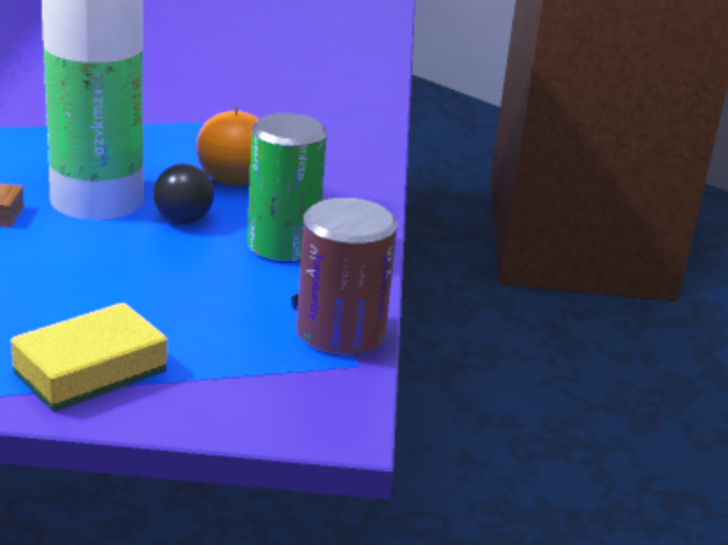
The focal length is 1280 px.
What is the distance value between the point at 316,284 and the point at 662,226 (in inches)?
73.74

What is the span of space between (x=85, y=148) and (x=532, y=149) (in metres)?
1.632

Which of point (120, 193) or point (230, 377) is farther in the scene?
point (120, 193)

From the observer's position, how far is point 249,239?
1.165 metres

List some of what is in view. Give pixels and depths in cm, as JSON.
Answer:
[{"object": "can", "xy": [283, 183], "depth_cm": 111.6}, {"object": "sponge", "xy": [88, 356], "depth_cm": 94.6}, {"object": "bottle", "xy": [93, 56], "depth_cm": 112.6}]

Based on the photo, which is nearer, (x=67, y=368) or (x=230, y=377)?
(x=67, y=368)

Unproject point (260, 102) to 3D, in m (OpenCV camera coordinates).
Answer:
(-0.120, -0.198, 1.493)

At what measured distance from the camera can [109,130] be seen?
1.164m

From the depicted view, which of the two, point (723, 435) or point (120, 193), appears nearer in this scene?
point (120, 193)

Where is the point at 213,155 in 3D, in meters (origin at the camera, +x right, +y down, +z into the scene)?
(-0.147, -0.115, 1.253)

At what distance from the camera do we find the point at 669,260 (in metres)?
2.786

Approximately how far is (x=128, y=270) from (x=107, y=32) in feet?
0.683

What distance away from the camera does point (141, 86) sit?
1178 mm

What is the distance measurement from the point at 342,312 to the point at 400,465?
127.6 cm

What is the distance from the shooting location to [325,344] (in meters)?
1.025

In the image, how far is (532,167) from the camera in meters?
2.695

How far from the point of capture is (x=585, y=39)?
255.5 cm

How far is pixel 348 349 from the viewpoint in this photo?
3.365 ft
